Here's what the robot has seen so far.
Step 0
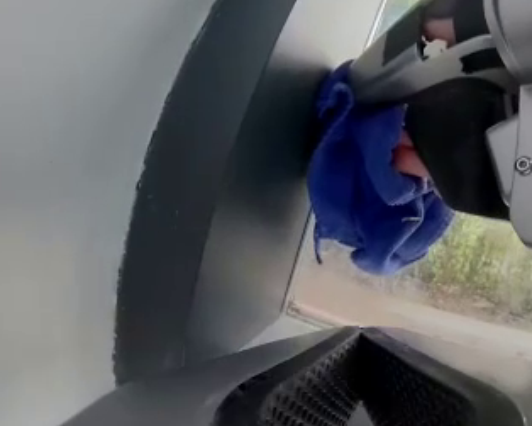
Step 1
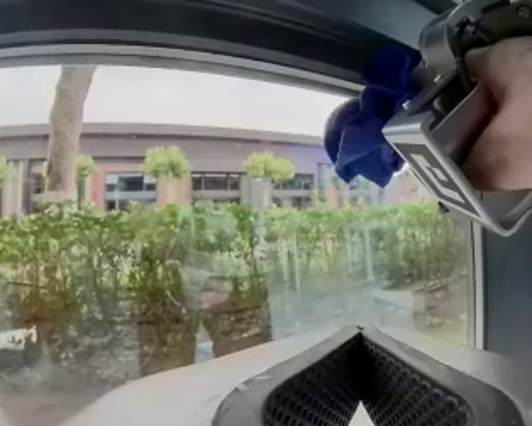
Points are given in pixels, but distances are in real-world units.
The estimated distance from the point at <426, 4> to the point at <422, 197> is 0.222 m.
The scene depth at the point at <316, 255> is 0.254 m.
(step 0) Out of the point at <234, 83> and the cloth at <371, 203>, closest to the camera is the point at <234, 83>.
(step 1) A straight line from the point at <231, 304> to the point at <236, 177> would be 0.117 m long.
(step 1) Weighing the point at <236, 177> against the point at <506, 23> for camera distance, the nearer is the point at <506, 23>.
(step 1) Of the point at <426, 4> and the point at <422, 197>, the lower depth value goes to the point at <426, 4>.
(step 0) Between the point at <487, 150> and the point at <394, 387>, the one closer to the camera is the point at <394, 387>.
